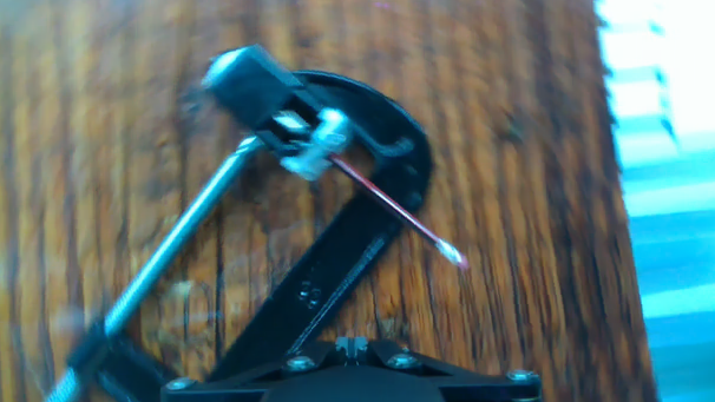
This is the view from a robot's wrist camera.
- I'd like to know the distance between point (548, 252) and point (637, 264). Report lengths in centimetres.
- 6.6 cm
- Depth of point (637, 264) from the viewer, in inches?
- 15.6 in
